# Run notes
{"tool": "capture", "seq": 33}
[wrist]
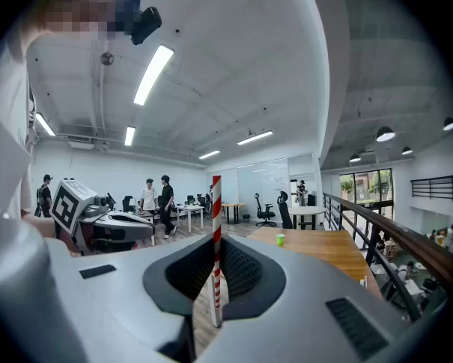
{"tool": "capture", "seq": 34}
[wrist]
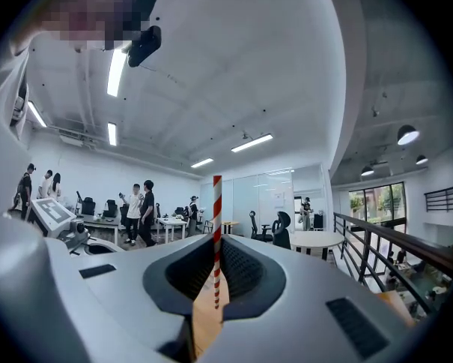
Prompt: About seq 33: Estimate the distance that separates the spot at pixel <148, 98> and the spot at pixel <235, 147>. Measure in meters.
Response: 3.98 m

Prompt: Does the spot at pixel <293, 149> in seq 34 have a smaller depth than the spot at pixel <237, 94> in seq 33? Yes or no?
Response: no

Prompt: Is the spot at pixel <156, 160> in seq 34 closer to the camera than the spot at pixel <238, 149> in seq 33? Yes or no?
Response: yes

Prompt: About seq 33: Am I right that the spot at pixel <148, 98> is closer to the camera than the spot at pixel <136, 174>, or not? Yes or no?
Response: yes

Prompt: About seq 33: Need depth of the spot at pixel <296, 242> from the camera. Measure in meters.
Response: 0.87 m

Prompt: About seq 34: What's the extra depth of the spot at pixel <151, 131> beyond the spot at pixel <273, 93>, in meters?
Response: 1.35 m

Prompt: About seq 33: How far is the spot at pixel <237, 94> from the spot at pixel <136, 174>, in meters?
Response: 4.80 m

